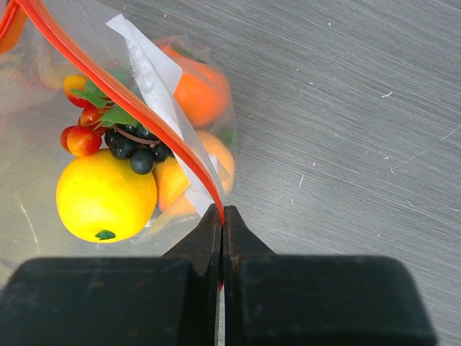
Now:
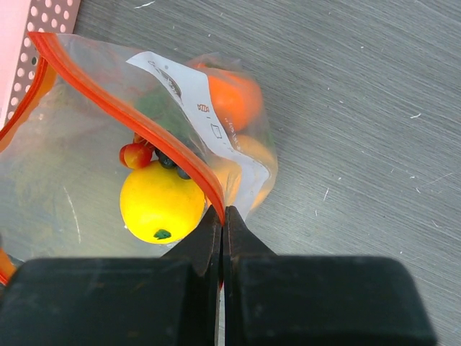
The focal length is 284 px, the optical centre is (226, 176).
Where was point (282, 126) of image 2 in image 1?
[250, 112]
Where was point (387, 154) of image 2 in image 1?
[360, 136]
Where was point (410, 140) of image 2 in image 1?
[382, 120]
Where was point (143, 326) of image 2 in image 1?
on the gripper
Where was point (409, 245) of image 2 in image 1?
[386, 227]
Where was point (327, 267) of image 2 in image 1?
on the gripper
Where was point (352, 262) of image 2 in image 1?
on the gripper
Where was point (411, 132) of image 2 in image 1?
[383, 111]
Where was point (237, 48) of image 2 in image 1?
[197, 29]
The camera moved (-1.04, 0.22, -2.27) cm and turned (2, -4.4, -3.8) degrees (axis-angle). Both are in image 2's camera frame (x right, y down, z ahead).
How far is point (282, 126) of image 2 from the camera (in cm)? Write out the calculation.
In image 1: (250, 112)
Lens distortion: small
With the camera's turn undone = (250, 112) rotated by (-2, 4.4, 3.8) degrees = (276, 124)
Shift in x = 276 - 282 = -6 px, too small to triangulate
Depth by eye ≈ 34.0 cm
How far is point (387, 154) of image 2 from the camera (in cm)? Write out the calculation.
In image 1: (360, 136)
Lens distortion: small
With the camera's turn undone = (360, 136) rotated by (-2, 4.4, 3.8) degrees = (389, 155)
Shift in x = 389 - 387 = 2 px, too small to triangulate
Depth by eye ≈ 33.8 cm
